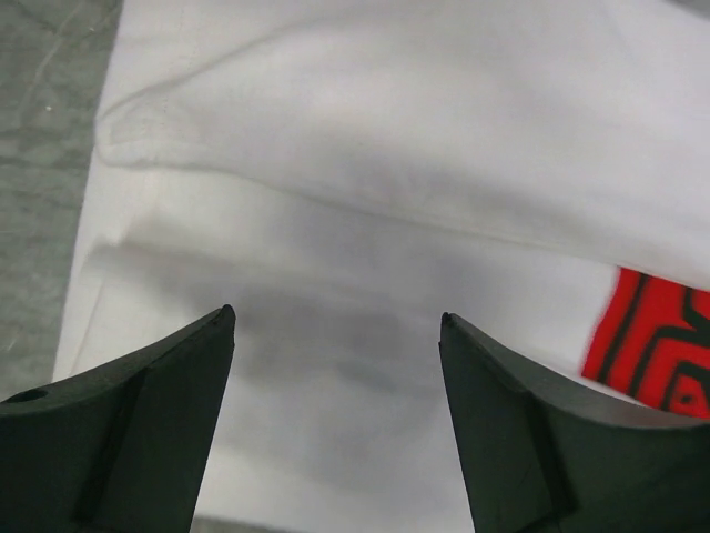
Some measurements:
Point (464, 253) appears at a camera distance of 7.3 inches.
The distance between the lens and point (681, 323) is 8.0 inches.
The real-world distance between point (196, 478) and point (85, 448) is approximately 2.2 inches.
